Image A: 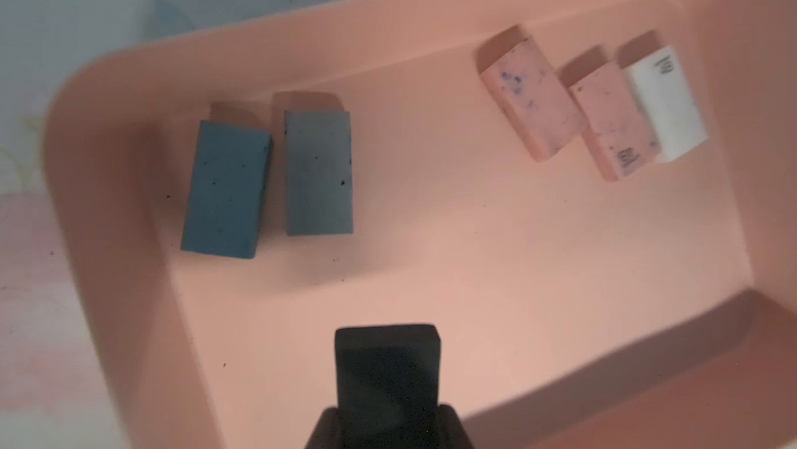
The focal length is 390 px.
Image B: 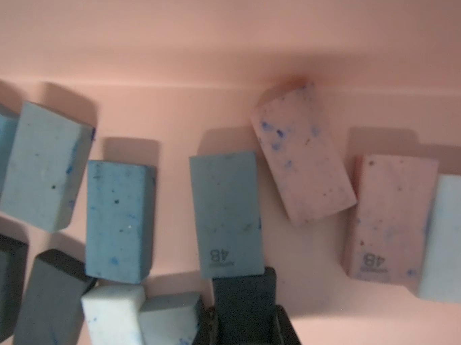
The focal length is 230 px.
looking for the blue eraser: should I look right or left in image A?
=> left
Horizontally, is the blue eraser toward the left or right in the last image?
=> left
